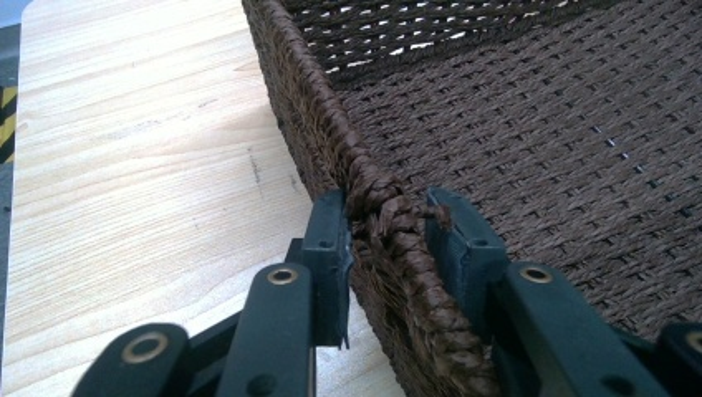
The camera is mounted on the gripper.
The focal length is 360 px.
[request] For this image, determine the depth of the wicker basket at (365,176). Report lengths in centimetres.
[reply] roughly 8.7 centimetres
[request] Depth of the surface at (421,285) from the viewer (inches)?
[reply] roughly 2.8 inches
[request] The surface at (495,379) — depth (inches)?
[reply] roughly 2.4 inches
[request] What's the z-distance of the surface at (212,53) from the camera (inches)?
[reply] roughly 11.5 inches
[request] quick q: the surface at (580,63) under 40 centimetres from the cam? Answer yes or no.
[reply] yes
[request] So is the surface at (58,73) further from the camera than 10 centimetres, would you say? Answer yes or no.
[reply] yes
